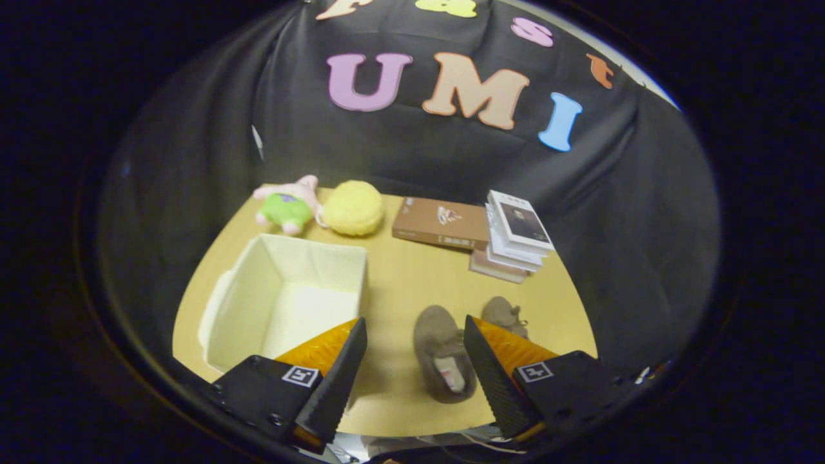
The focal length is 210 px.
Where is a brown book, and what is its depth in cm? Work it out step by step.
Location: (434, 221)
Edge pixels: (396, 216), (488, 229)
Size in the image = sqrt((488 - 396)**2 + (229 - 216)**2) = 93 px
Real size ~ 26.7 cm
Depth = focal length * real size / size in the image = 210 * 26.7 / 93 = 60.3 cm
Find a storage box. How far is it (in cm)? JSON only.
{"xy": [291, 292], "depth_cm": 36.9}
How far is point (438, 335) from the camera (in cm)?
34.2
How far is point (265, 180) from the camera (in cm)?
82.0
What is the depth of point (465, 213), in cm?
63.8
